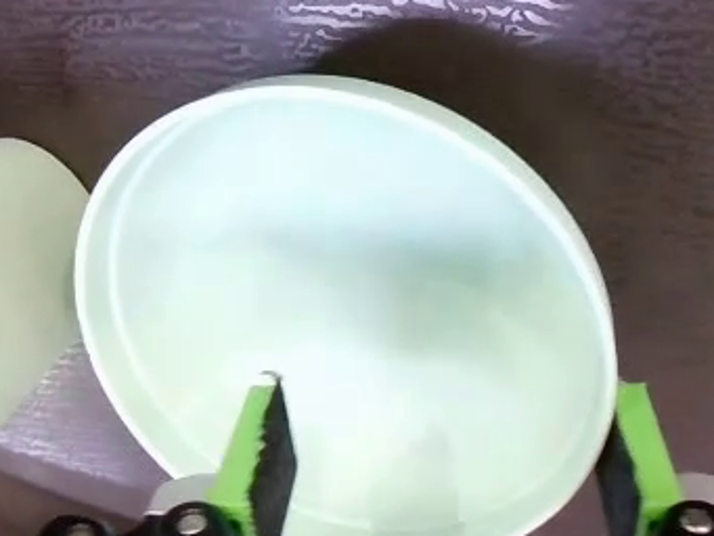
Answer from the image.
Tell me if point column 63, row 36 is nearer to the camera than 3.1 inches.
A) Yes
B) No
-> B
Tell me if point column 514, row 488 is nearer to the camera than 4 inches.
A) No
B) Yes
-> A
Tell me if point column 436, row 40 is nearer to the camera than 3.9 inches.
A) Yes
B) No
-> B
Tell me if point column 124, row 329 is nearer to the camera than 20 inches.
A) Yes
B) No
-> A
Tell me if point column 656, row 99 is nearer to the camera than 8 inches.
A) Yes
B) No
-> A
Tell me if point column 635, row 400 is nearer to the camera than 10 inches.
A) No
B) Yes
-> B
